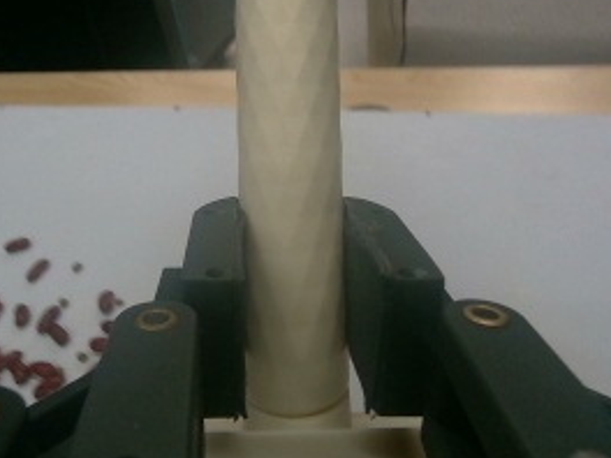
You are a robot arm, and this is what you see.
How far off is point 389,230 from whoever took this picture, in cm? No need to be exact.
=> 9 centimetres
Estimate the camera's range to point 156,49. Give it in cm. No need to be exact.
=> 149 centimetres
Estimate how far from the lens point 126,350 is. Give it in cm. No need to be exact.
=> 6 centimetres
